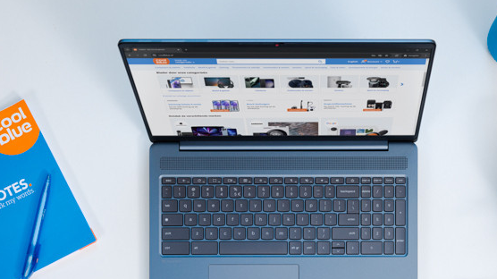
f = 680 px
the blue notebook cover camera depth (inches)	35.7
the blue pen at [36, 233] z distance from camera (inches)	35.4
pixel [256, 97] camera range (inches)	32.7
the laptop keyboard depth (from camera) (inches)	35.2
